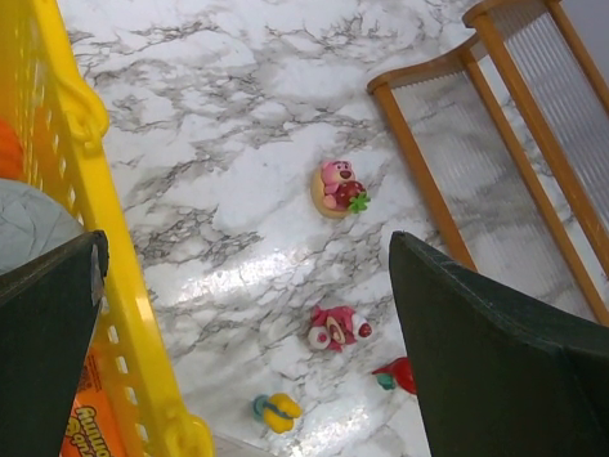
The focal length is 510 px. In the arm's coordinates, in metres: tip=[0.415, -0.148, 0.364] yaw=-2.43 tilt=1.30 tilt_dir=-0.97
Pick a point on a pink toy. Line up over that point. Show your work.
Pink toy: pixel (336, 327)
Spot straight below the gripper: (122, 342)
Offset right in the image: about 0.190 m
Offset up in the image: about 0.015 m
Image right, in the arm's axes = (cos(yaw), sin(yaw)) = (cos(-2.43), sin(-2.43)) = (-0.757, -0.653)
Image up, in the arm's axes = (-sin(yaw), cos(yaw)) = (0.653, -0.757)
Move = offset right * image right + offset up * image up = 0.190 * (-0.757, -0.653) + 0.015 * (0.653, -0.757) = (-0.134, -0.135) m
Goal = tip + move = (0.415, -0.148) + (-0.134, -0.135) = (0.281, -0.283) m
Length of the move = sqrt((-0.134)^2 + (-0.135)^2) = 0.190 m
Lined up before moving (within 0.02 m)? 0.190 >= 0.02, so no
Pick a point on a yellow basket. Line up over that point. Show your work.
Yellow basket: pixel (10, 68)
Spot straight below the gripper: (122, 342)
Offset right in the image: about -0.112 m
Offset up in the image: about 0.175 m
Image right, in the arm's axes = (cos(yaw), sin(yaw)) = (cos(-2.43), sin(-2.43)) = (-0.757, -0.653)
Image up, in the arm's axes = (-sin(yaw), cos(yaw)) = (0.653, -0.757)
Move = offset right * image right + offset up * image up = -0.112 * (-0.757, -0.653) + 0.175 * (0.653, -0.757) = (0.199, -0.059) m
Goal = tip + move = (0.415, -0.148) + (0.199, -0.059) = (0.614, -0.207) m
Length of the move = sqrt(0.199^2 + (-0.059)^2) = 0.208 m
Lined up before moving (within 0.02 m)? 0.208 >= 0.02, so no
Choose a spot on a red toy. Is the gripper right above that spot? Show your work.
Red toy: pixel (397, 372)
Spot straight below the gripper: (122, 342)
Offset right in the image: about 0.259 m
Offset up in the image: about -0.024 m
Image right, in the arm's axes = (cos(yaw), sin(yaw)) = (cos(-2.43), sin(-2.43)) = (-0.757, -0.653)
Image up, in the arm's axes = (-sin(yaw), cos(yaw)) = (0.653, -0.757)
Move = offset right * image right + offset up * image up = 0.259 * (-0.757, -0.653) + (-0.024) * (0.653, -0.757) = (-0.212, -0.151) m
Goal = tip + move = (0.415, -0.148) + (-0.212, -0.151) = (0.203, -0.299) m
Length of the move = sqrt((-0.212)^2 + (-0.151)^2) = 0.260 m
Lined up (within 0.02 m)? 0.260 >= 0.02, so no
